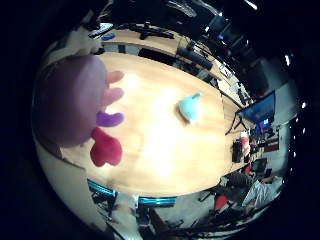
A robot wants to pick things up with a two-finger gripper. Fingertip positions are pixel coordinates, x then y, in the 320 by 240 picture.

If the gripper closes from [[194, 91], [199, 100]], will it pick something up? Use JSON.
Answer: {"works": true}

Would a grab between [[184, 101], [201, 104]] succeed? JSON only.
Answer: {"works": false, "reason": "slips"}

